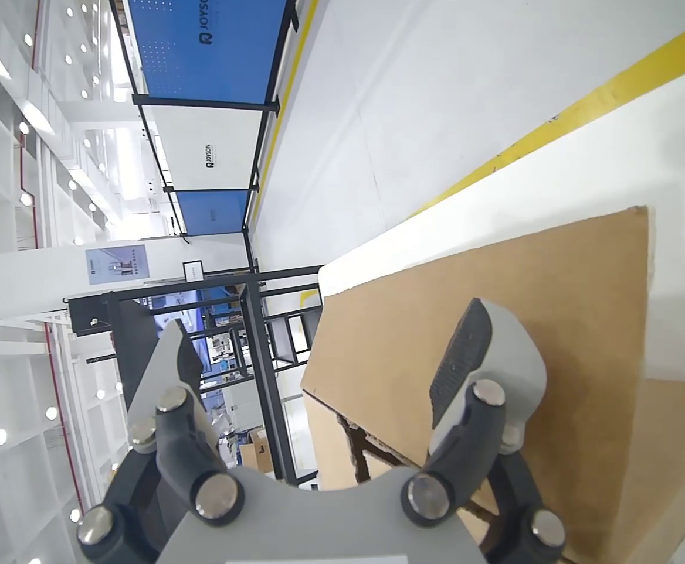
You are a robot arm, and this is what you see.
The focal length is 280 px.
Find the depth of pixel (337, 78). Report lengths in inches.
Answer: Close to 63.6 inches.
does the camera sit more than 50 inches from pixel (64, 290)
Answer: yes
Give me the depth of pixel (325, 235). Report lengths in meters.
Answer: Its depth is about 2.120 meters.
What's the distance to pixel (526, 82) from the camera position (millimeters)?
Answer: Pixel (526, 82) sits about 758 millimeters away.
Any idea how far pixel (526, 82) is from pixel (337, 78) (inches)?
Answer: Roughly 46.3 inches.
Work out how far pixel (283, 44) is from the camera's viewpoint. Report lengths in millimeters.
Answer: About 1969 millimeters.
